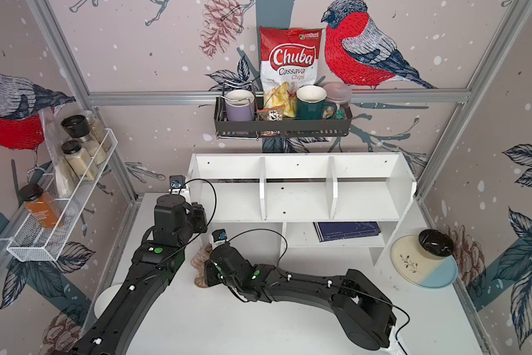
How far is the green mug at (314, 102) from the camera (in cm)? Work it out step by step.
Edges: (295, 102), (333, 102)
True size ≈ 10.7 cm
Size in the image = 333 − 295 = 38 px
Focal length ≈ 300 px
Distance = focal length × true size / size in the image = 300 × 10.7 / 38 = 84.5 cm
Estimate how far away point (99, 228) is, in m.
1.05
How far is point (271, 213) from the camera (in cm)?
84.3
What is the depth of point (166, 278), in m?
0.56
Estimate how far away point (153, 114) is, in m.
1.03
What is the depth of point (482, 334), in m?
0.92
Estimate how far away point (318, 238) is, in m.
0.93
